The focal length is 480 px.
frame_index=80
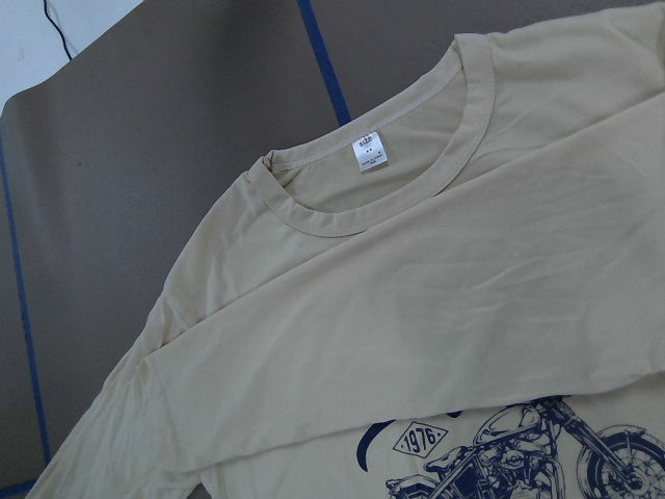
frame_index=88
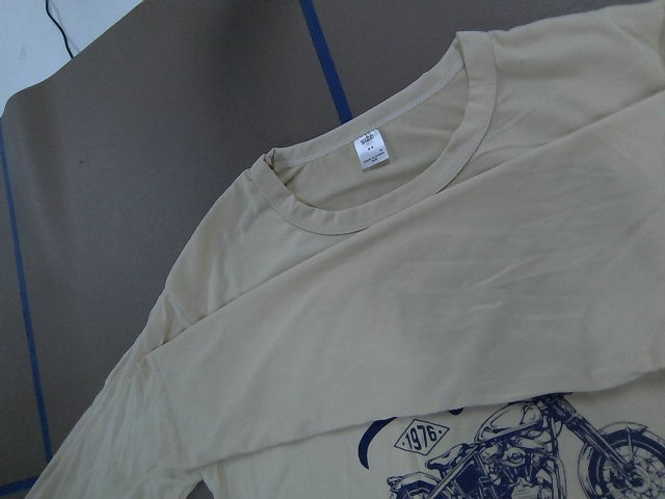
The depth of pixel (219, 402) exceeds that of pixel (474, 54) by 2.6 in.
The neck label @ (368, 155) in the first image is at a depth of 13.5 in.
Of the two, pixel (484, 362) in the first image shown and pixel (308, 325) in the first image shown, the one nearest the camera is pixel (484, 362) in the first image shown.
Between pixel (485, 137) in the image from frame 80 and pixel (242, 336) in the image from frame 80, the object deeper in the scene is pixel (242, 336) in the image from frame 80.
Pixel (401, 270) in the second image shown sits 12.7 in from the camera.
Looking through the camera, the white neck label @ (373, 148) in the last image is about 13.5 in away.
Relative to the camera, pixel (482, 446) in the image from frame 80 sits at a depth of 11.5 in.
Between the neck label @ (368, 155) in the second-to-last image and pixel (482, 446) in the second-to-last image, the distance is 8.0 in.
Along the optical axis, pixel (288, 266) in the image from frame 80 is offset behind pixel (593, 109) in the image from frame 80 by 3.3 in.
